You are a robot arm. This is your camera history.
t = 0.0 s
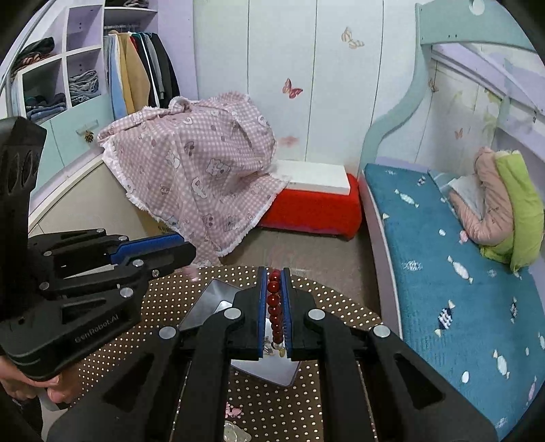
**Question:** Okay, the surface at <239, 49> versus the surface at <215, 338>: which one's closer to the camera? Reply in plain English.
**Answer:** For the surface at <239, 49> versus the surface at <215, 338>, closer to the camera is the surface at <215, 338>.

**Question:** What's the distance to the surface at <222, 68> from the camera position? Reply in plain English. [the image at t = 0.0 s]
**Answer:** The estimated depth of the surface at <222, 68> from the camera is 1.047 m.

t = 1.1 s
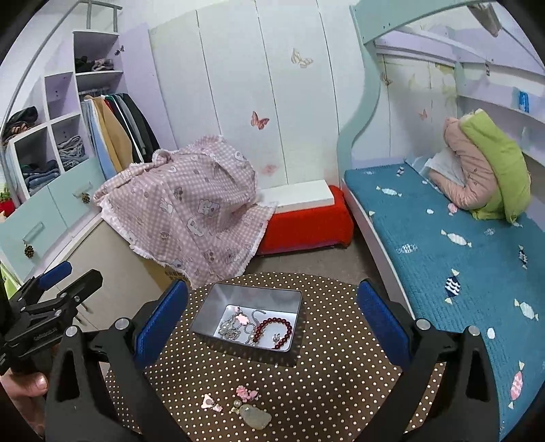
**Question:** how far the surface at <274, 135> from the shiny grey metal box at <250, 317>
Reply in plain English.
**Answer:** distance from the surface at <274, 135> to the shiny grey metal box at <250, 317> is roughly 1.252 m

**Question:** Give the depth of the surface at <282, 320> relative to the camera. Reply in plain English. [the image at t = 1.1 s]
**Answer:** The camera is separated from the surface at <282, 320> by 0.310 m.

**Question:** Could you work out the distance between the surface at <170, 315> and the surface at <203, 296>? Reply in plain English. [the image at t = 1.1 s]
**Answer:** The distance from the surface at <170, 315> to the surface at <203, 296> is 0.330 m.

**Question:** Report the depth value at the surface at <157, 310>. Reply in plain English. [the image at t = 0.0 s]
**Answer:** The surface at <157, 310> appears at a camera distance of 0.287 m.

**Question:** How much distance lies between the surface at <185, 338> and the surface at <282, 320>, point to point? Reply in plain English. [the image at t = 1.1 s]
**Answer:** The surface at <282, 320> lies at a distance from the surface at <185, 338> of about 0.175 m.

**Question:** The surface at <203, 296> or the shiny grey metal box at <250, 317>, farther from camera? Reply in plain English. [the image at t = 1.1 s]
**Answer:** Between the surface at <203, 296> and the shiny grey metal box at <250, 317>, the one lying at greater depth is the surface at <203, 296>.

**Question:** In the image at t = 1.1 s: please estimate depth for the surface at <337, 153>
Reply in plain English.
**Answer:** The distance between the lens and the surface at <337, 153> is 1.356 m.

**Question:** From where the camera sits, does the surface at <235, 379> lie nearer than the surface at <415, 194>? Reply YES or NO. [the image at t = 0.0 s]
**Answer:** YES

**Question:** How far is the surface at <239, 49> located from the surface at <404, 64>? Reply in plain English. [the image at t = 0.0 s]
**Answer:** The actual distance between the surface at <239, 49> and the surface at <404, 64> is close to 1.019 m.

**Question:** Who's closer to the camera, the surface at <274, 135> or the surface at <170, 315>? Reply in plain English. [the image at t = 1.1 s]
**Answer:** In the depth comparison of the surface at <274, 135> and the surface at <170, 315>, the closer one is the surface at <170, 315>.

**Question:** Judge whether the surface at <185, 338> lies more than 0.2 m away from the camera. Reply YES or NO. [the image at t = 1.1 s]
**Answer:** YES

